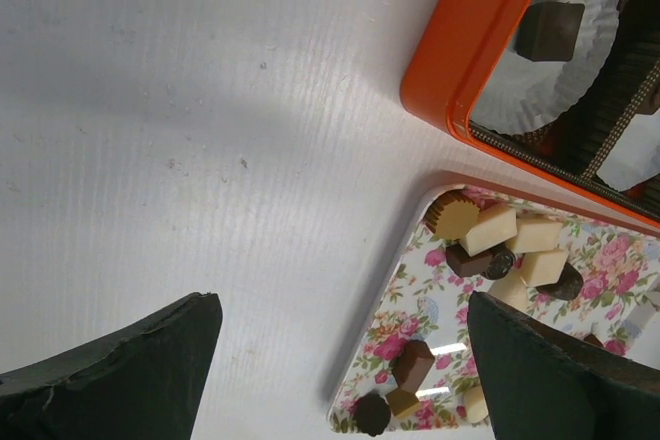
- the flowered tray at (634, 265) sideways distance from gripper (inches; count left as positive): -9.9
- TCP to the flowered tray at (634, 265) along tool axis (inches): 5.7
